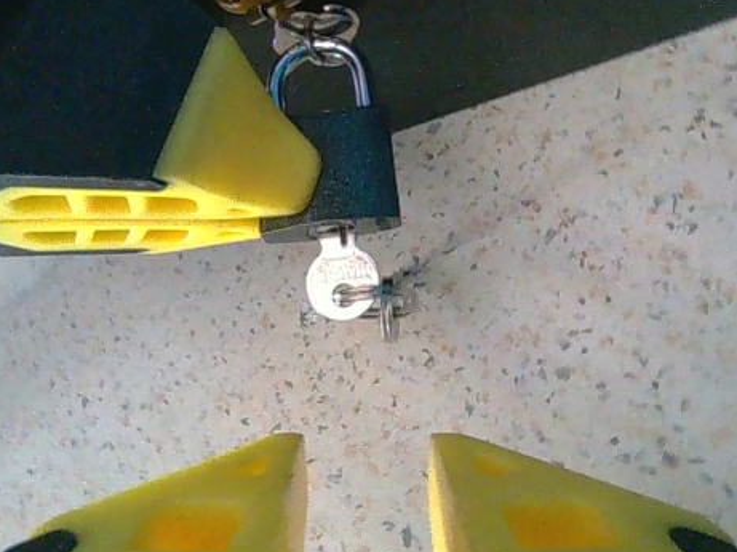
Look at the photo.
If the gripper stays where it is, which is farther from its fingertips, the shackle located at (317, 66) or the key located at (342, 282)?
The shackle
Assuming the padlock located at (355, 172) stays put, should the shackle located at (317, 66) be carried down or up in the picture to reach it?
Down
Say the robot moves its gripper 13 centimetres forward in the direction it's pointing. Would the fingertips end up short of where they'd be level with the padlock located at (355, 172)?
No
